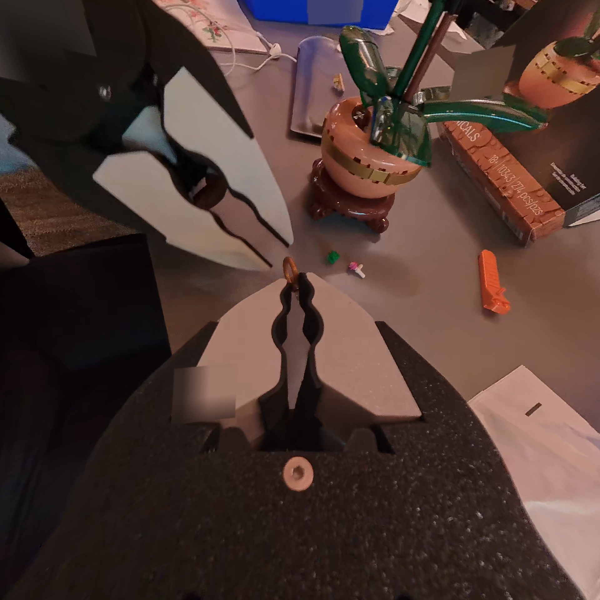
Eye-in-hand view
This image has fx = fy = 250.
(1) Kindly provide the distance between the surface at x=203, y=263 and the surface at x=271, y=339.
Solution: 12 cm
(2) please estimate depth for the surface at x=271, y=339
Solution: 9 cm
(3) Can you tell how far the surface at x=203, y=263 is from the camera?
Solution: 18 cm
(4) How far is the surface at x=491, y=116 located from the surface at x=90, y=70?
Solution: 22 cm
